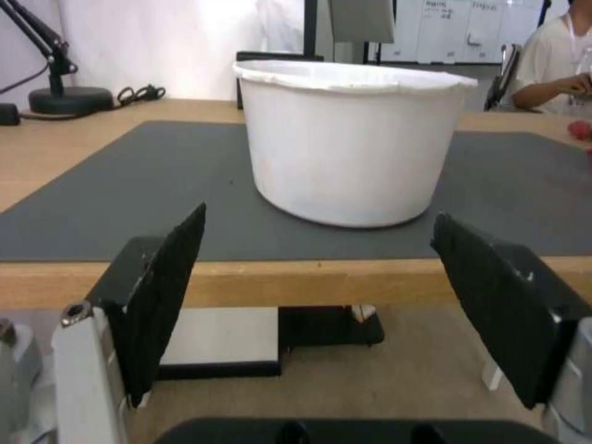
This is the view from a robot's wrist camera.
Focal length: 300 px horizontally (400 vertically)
depth order the point at (526, 294) vs the point at (274, 270) - farther: point at (274, 270)
line length the point at (430, 108) to the white round bowl located at (351, 141) (inches): 3
camera depth of the white round bowl located at (351, 141) (inches): 9
nearer the camera, the point at (415, 145) or the point at (314, 25): point at (415, 145)
estimated 3D distance, the point at (314, 25) to the point at (415, 145) (inches): 31
